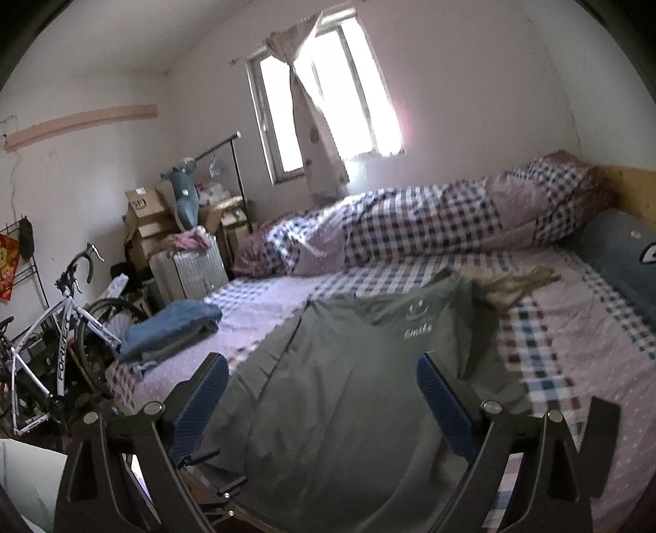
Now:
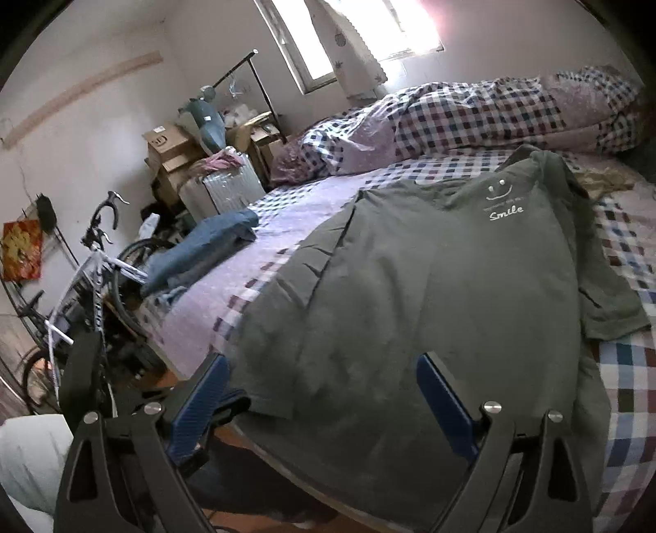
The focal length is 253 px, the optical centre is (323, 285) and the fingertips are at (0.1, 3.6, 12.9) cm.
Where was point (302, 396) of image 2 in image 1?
[253, 458]
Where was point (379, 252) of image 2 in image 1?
[313, 361]
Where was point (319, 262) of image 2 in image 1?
[269, 366]
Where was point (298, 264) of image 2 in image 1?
[253, 366]
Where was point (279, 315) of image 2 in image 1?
[237, 402]
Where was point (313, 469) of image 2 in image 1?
[260, 507]
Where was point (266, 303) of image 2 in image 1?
[228, 393]
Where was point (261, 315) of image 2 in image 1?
[224, 401]
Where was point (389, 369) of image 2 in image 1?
[310, 445]
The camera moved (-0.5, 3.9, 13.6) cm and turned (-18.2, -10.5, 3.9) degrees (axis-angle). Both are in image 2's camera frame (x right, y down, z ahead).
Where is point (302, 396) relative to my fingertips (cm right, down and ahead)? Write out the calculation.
Same point in image 1: (253, 458)
Lens distortion: too large to triangulate
Estimated depth ≈ 25.0 cm
Right of the camera ≈ -2.3 cm
Down from the camera ≈ 11.9 cm
Offset = (right, down, depth) − fingertips = (-2.3, 11.9, 25.0) − (0.1, 3.6, 12.9) = (-2.4, 8.3, 12.1) cm
Would closing now pinch that exact spot? no
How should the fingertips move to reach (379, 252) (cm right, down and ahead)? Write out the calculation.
Same point in image 1: (313, 361)
Lens distortion: too large to triangulate
Estimated depth ≈ 35.9 cm
Right of the camera = (x − centre x) × depth ÷ focal length = (379 − 323) × 35.9 ÷ 253 = 7.9 cm
Down from the camera = (y − centre y) × depth ÷ focal length = (252 − 285) × 35.9 ÷ 253 = -4.7 cm
Offset = (right, down, depth) − fingertips = (7.9, -4.7, 35.9) − (0.1, 3.6, 12.9) = (7.8, -8.3, 23.0) cm
Would closing now pinch that exact spot? no
